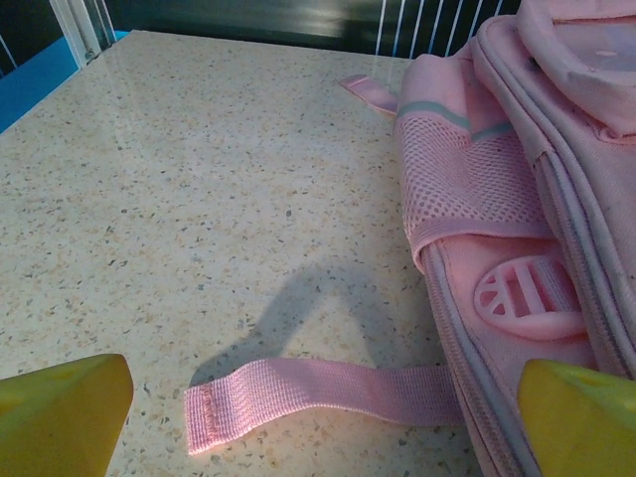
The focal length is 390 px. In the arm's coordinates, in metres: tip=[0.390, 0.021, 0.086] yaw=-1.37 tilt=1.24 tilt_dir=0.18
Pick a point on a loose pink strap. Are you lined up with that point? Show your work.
Loose pink strap: pixel (318, 393)
Going straight down, the gripper lands at: (310, 462)
Gap right in the picture: about 0.002 m
Gap up in the picture: about 0.025 m
Picture right, in the arm's axes = (cos(yaw), sin(yaw)) = (cos(-1.37), sin(-1.37)) = (0.199, -0.980)
Picture up, in the arm's axes = (-sin(yaw), cos(yaw)) = (0.980, 0.199)
Move = gap right * picture right + gap up * picture up = 0.002 * (0.199, -0.980) + 0.025 * (0.980, 0.199) = (0.025, 0.003) m
Target = tip + move = (0.390, 0.021) + (0.025, 0.003) = (0.415, 0.024) m
Length of the move = sqrt(0.025^2 + 0.003^2) = 0.025 m
Lined up (within 0.02 m)? 0.025 >= 0.02, so no
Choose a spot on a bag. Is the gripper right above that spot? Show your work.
Bag: pixel (517, 199)
Going straight down, the gripper lands at: (310, 462)
Gap right in the picture: about 0.087 m
Gap up in the picture: about 0.093 m
Picture right, in the arm's axes = (cos(yaw), sin(yaw)) = (cos(-1.37), sin(-1.37)) = (0.199, -0.980)
Picture up, in the arm's axes = (-sin(yaw), cos(yaw)) = (0.980, 0.199)
Move = gap right * picture right + gap up * picture up = 0.087 * (0.199, -0.980) + 0.093 * (0.980, 0.199) = (0.108, -0.067) m
Target = tip + move = (0.390, 0.021) + (0.108, -0.067) = (0.498, -0.046) m
Length of the move = sqrt(0.108^2 + (-0.067)^2) = 0.127 m
Lined up (within 0.02 m)? 0.127 >= 0.02, so no
